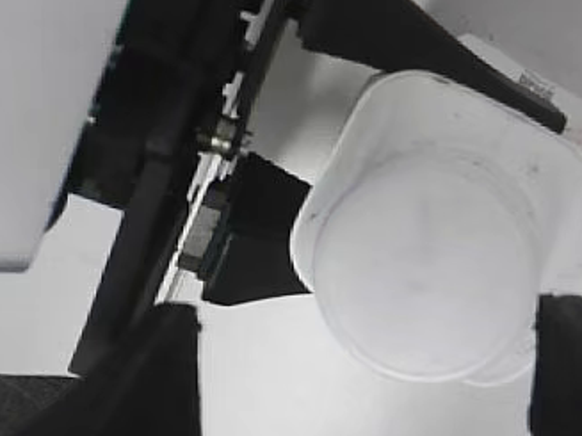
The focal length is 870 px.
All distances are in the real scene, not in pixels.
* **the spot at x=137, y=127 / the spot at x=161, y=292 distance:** 67 mm
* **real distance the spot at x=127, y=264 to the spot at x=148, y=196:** 23 mm
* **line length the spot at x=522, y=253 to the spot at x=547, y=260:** 19 mm
